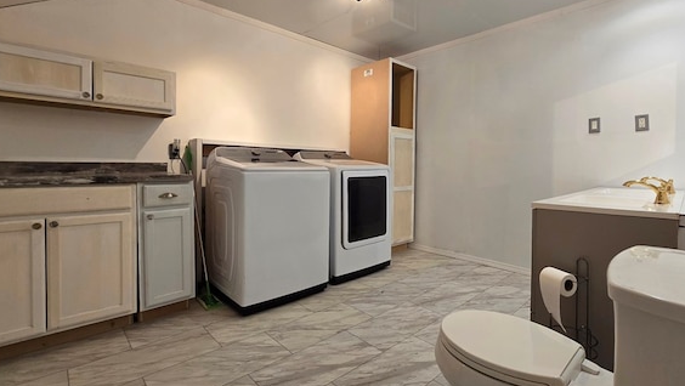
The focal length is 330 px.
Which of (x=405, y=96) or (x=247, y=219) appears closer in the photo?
(x=247, y=219)

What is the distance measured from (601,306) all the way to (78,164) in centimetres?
311

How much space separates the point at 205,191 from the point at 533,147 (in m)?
2.93

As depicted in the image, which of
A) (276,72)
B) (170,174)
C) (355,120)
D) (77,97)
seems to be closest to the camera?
(77,97)

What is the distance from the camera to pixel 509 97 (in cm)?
309

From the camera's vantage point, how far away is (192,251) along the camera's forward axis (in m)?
2.35

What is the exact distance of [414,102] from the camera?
386 cm

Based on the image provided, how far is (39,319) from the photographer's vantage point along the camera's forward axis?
1.81m

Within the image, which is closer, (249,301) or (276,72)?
(249,301)

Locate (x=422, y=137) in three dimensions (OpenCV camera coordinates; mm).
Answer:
(963, -666, 3896)

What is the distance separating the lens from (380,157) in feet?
11.9

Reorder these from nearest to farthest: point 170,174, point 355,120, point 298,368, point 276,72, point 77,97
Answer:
point 298,368
point 77,97
point 170,174
point 276,72
point 355,120

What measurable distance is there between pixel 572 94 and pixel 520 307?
6.04 feet

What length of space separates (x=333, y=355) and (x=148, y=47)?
255 centimetres

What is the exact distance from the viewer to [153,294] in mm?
2176

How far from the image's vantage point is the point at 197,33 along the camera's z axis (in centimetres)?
277

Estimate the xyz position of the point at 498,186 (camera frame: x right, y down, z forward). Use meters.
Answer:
(1.56, -0.07, 3.21)

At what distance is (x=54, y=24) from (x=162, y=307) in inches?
77.8

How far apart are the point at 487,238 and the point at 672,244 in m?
2.15

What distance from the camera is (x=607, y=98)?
2512 mm

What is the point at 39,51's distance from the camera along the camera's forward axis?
1.96m

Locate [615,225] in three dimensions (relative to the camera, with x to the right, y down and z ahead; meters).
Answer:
(1.14, 0.13, 1.33)
